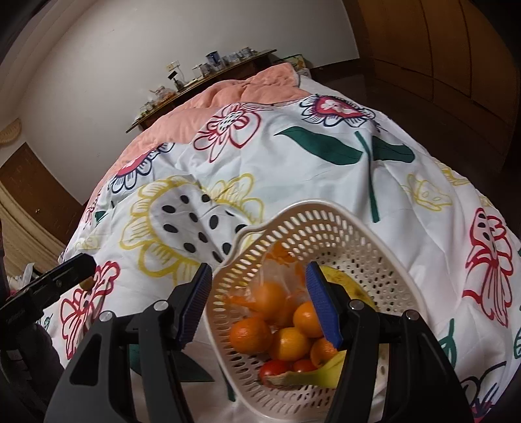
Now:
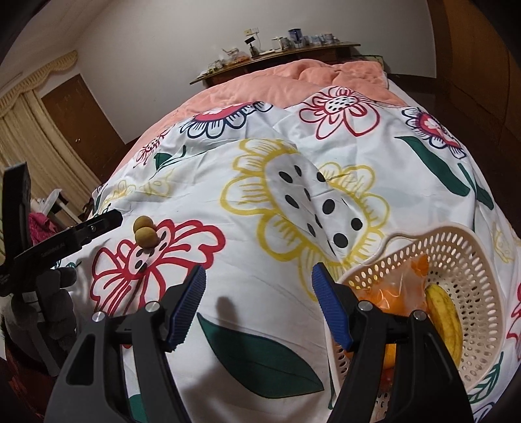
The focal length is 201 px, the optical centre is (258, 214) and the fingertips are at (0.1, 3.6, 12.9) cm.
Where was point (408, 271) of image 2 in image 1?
[268, 262]
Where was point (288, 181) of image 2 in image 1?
[170, 212]
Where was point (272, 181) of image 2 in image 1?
[154, 216]
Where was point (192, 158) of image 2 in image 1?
[110, 213]
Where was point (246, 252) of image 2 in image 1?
[131, 275]
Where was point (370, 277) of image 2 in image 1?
[243, 276]
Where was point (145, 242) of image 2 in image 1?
[85, 287]
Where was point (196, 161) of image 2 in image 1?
[111, 214]
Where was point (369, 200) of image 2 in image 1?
[246, 205]
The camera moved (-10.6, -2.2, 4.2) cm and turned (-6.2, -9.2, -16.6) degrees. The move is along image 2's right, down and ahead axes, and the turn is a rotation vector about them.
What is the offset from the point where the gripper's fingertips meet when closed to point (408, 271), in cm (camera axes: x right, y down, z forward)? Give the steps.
In image 1: (268, 262)
Lens distortion: too large to triangulate
Depth by eye ≈ 13.5 cm
Right of the camera ≈ 13.1 cm
Down from the camera ≈ 5.0 cm
From the fingertips = (right, down, depth) − fingertips = (13.1, 5.0, 13.5) − (0.1, 3.6, 12.9) = (13.0, 1.4, 0.6) cm
Would the fingertips close on that exact spot? no
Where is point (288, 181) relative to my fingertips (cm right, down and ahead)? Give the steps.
In image 1: (170, 212)
Lens distortion: too large to triangulate
Depth by eye ≈ 23.4 cm
Right of the camera ≈ 3.5 cm
Down from the camera ≈ -4.0 cm
From the fingertips = (right, down, depth) − fingertips = (3.5, -4.0, 23.4) − (0.1, 3.6, 12.9) = (3.4, -7.6, 10.5) cm
Would the fingertips close on that exact spot? no
